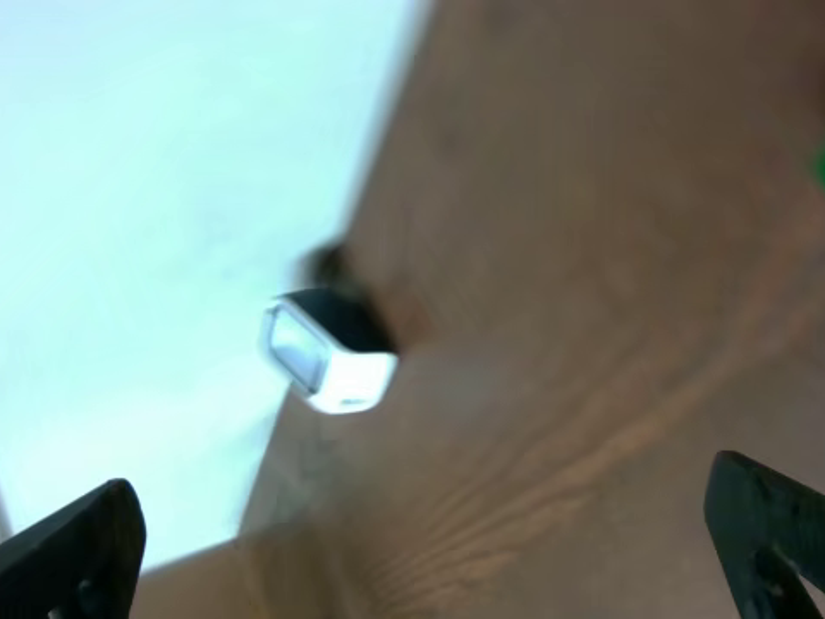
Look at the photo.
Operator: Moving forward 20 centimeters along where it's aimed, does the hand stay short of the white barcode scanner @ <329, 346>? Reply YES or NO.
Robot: YES.
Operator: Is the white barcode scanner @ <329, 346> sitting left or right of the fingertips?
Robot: left
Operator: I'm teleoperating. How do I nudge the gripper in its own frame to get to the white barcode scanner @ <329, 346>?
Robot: Left: 7.6 centimeters, down: 17.3 centimeters and forward: 37.6 centimeters.
